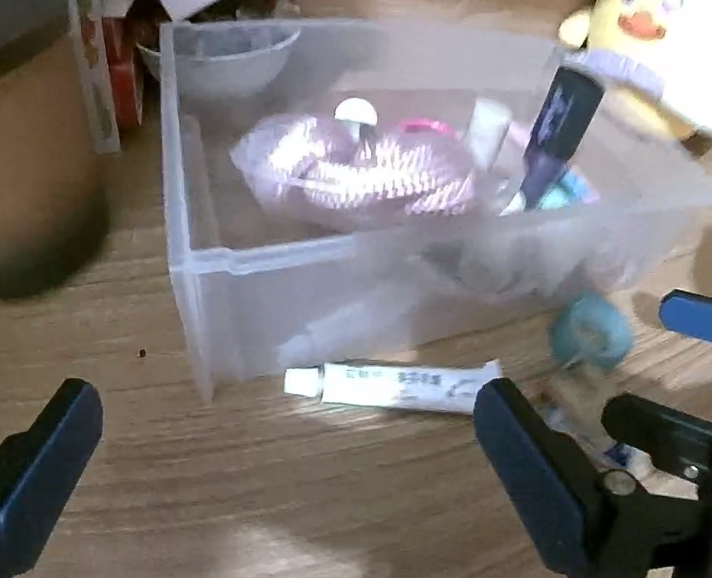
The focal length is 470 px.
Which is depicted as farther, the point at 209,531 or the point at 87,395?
the point at 209,531

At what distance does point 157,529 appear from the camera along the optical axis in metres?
0.132

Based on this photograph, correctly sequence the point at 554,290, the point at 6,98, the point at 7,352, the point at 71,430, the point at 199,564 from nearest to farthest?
the point at 71,430 < the point at 6,98 < the point at 199,564 < the point at 7,352 < the point at 554,290

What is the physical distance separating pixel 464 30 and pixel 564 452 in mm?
244

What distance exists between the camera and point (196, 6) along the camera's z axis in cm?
21.7

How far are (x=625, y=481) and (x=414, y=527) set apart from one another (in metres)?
0.094

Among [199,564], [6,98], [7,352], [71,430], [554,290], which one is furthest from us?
[554,290]

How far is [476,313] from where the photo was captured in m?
0.190

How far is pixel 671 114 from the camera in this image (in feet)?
0.969

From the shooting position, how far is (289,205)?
122 millimetres

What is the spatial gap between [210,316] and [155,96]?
213 mm

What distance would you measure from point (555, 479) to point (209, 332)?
9.9cm

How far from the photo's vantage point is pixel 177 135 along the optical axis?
0.135 meters

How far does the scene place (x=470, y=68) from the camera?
0.877 feet

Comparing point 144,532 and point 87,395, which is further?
point 144,532

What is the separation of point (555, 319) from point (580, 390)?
47mm

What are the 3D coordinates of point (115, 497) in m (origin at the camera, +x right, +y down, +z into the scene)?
(-0.079, 0.074, 0.135)

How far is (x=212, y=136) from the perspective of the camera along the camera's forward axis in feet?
0.818

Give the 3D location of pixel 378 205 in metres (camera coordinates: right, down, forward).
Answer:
(0.006, -0.022, 0.122)

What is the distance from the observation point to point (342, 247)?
121 mm

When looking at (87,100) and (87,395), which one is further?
(87,100)

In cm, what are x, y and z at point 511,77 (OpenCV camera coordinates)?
(10.9, -13.9, 28.3)

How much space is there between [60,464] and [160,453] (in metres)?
0.077
